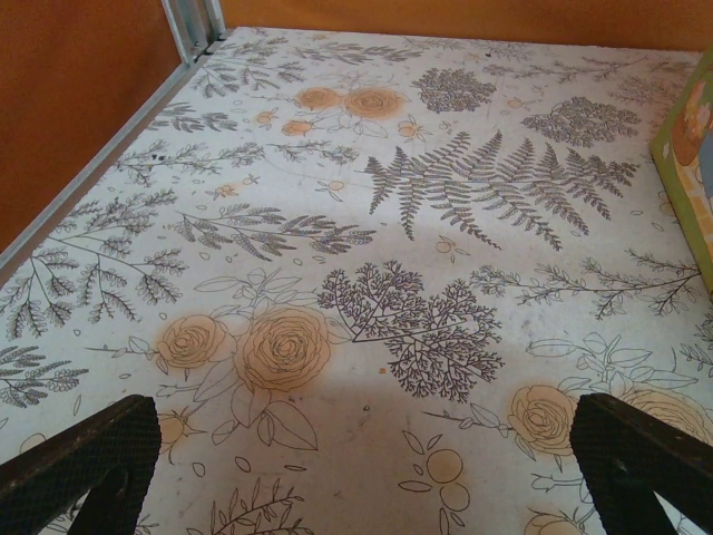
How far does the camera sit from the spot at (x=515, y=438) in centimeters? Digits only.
15.6
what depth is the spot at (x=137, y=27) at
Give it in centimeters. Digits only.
37.5
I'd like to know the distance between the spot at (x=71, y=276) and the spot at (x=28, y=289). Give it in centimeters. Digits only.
2.0
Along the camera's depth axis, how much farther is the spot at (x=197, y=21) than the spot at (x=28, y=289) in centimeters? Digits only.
21.1
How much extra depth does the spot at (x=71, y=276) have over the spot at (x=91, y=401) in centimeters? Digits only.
4.2
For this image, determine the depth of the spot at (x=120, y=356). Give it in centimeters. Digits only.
18.3
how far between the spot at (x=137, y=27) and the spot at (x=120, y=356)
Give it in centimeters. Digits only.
32.6
